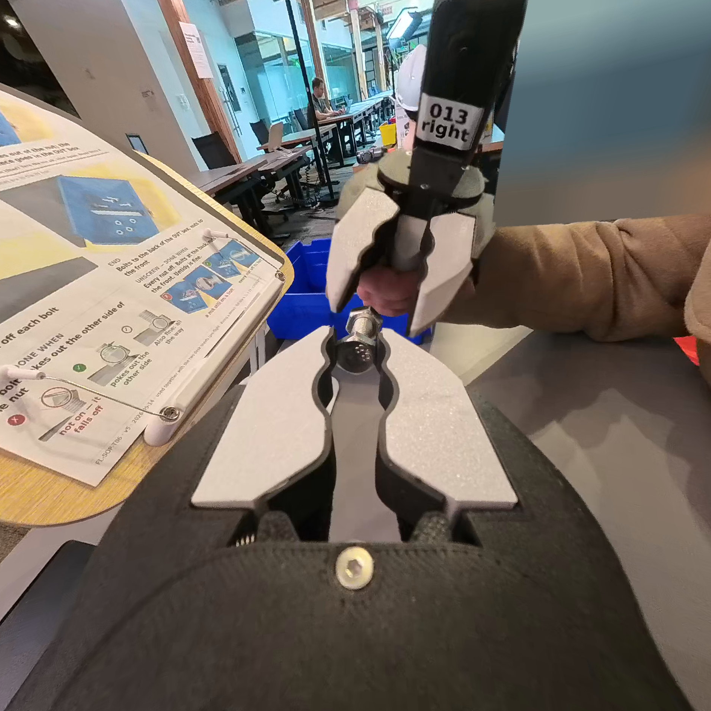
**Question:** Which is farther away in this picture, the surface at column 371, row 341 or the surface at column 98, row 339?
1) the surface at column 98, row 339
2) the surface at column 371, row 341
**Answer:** 1

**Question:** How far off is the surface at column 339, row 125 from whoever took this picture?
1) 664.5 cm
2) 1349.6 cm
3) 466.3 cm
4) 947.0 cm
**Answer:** 3

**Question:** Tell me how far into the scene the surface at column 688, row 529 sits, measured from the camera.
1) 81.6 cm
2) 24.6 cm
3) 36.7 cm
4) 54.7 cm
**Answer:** 2

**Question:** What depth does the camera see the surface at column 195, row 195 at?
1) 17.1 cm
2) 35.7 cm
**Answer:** 2

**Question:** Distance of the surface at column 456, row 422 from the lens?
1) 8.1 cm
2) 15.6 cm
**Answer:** 1

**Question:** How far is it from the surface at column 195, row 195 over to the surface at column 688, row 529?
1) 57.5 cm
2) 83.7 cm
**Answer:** 1

